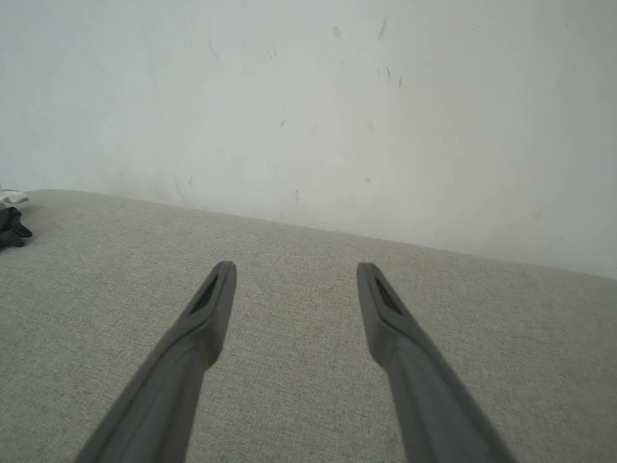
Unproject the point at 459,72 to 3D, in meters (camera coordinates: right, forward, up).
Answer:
(0.199, 0.427, 0.212)

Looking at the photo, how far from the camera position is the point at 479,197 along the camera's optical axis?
19.49 inches

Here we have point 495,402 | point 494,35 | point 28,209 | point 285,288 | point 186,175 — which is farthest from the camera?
point 186,175

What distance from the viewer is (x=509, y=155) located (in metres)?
0.46

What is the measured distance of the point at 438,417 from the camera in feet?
0.20

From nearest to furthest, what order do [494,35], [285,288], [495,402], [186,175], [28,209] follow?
[495,402] → [285,288] → [494,35] → [28,209] → [186,175]

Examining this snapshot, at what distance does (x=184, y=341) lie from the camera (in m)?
0.08

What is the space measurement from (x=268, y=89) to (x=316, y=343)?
16.06 inches

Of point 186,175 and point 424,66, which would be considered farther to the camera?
point 186,175

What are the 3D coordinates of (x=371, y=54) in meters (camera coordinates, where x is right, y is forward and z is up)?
(0.087, 0.446, 0.247)

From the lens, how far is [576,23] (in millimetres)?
368

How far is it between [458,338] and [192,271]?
0.27 meters

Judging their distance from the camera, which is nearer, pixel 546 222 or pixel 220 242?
pixel 220 242

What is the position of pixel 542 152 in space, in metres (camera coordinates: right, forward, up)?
(0.320, 0.443, 0.109)

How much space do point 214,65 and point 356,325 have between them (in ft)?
1.53

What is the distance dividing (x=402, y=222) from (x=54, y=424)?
50.2 centimetres

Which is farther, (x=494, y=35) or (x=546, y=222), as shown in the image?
(x=546, y=222)

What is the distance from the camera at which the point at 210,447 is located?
199 millimetres

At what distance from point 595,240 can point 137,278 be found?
62.6 cm

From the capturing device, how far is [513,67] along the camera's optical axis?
1.336 ft

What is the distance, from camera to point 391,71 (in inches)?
17.66

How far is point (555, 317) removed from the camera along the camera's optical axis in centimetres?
32.8

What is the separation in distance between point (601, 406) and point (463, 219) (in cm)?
31.9
